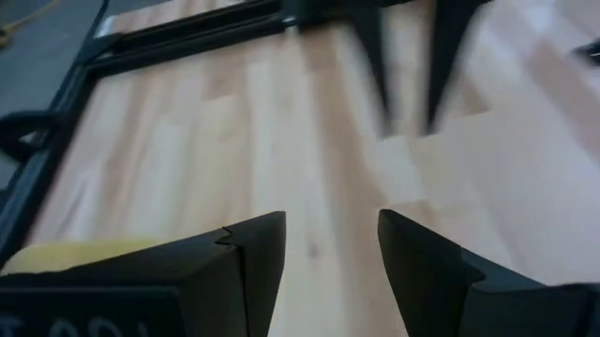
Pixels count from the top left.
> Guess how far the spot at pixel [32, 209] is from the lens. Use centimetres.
33.2 centimetres.
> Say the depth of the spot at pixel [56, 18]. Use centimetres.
279.6 centimetres.
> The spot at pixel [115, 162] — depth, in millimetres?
358 millimetres.
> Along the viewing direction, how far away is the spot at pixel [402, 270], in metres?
0.085 metres.
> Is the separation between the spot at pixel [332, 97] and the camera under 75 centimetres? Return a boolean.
True
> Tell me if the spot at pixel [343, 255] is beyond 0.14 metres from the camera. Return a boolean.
True
